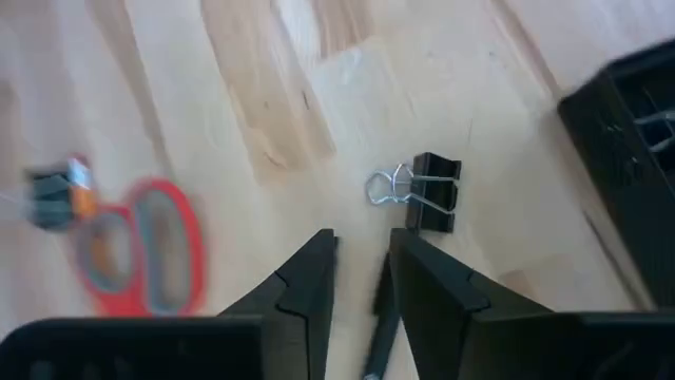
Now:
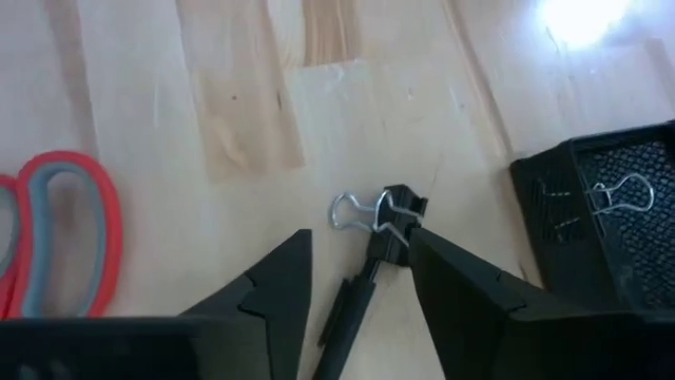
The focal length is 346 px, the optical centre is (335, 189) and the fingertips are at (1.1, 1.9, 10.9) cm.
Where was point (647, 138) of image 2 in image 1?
out of view
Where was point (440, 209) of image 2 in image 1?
[480, 167]
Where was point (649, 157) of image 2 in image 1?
out of view
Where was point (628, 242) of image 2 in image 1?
out of view
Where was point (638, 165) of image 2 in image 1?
out of view
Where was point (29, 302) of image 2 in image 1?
[150, 302]
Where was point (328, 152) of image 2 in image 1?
[356, 135]
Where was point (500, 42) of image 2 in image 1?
out of view
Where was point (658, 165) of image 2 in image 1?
out of view
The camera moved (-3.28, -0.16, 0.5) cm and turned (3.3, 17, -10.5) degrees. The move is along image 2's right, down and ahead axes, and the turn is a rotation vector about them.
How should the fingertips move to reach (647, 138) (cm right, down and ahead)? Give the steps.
Match in image 1: out of view, so can't triangulate
Depth: about 17.1 cm
Right of the camera: about 15.7 cm
Down from the camera: about -2.5 cm
From the fingertips = (right, down, depth) - fingertips = (15.7, -2.5, 17.1) - (1.1, 1.9, 10.9) = (14.6, -4.4, 6.2) cm
Between the fingers? no
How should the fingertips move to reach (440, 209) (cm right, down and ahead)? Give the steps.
Match in image 1: (480, 167)
Lens distortion: small
With the camera's turn undone = (480, 167) rotated by (-3.3, -17, 10.5) degrees = (370, 204)
Shift in x = 370 - 440 = -70 px
Pixels from centre = 370 - 335 = 35 px
Depth = (focal length * move right - pixels from centre * move ahead) / shift = (346 * (-3.28) - 35 * 0.5) / (-70) = (-1134.88 - 17.5) / (-70) = -1152.38 / (-70) = 16.5 cm
Right of the camera = (x - centre x) * depth / focal length = (440 - 335) * 16.5 / 346 = 5.0 cm
Down from the camera = (y - centre y) * depth / focal length = (209 - 189) * 16.5 / 346 = 1.0 cm
From the fingertips = (right, down, depth) - fingertips = (5.0, 1.0, 16.5) - (1.1, 1.9, 10.9) = (3.9, -0.9, 5.6) cm
Between the fingers? no
